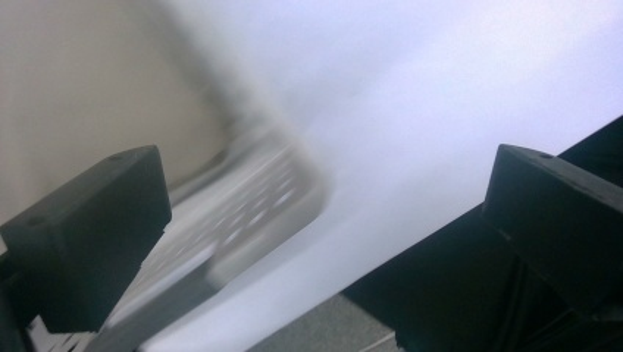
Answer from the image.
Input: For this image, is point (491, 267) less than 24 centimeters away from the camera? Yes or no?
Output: No.
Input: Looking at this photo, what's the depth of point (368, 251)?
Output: 22.7 centimeters.
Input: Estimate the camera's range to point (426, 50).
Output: 19.1 centimeters.
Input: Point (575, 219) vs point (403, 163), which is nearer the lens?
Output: Point (575, 219).
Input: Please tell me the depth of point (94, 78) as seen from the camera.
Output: 18.4 centimeters.
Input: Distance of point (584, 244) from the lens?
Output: 6.1 centimeters.
